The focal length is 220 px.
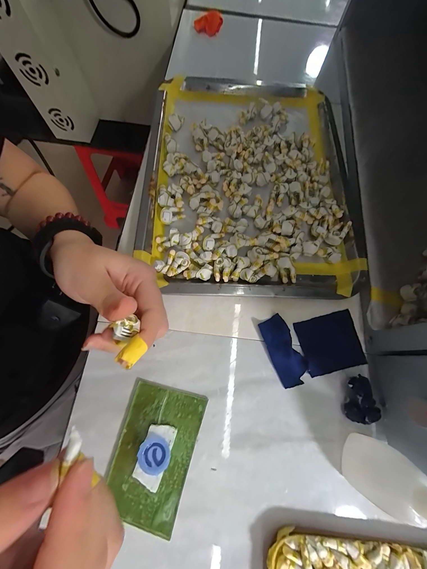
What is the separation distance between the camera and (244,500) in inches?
7.50

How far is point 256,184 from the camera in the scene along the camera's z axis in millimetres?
291

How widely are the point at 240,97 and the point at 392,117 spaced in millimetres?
330

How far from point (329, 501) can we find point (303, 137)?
410 millimetres

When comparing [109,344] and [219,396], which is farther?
[219,396]

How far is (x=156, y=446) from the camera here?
19.4 centimetres

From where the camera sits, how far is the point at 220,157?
29.0 cm

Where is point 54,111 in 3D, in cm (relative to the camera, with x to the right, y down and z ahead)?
(-33.7, -36.6, 46.4)

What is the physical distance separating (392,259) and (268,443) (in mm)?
305

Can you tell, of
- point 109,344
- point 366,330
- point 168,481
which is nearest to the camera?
point 109,344

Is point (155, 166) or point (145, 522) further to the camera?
point (155, 166)

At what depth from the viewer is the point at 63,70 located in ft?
1.330

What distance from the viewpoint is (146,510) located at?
181 mm

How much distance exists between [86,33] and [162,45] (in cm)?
19.0

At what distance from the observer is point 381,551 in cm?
17.1

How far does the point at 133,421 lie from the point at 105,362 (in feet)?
0.203

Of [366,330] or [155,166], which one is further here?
[155,166]

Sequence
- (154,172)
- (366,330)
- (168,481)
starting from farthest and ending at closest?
(154,172) > (366,330) > (168,481)

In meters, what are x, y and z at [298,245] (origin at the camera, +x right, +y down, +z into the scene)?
(0.098, -0.045, 0.254)

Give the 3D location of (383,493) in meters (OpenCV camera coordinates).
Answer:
(0.124, 0.152, 0.160)

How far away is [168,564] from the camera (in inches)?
6.92

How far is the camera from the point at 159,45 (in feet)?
1.442

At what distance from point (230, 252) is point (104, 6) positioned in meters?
0.475
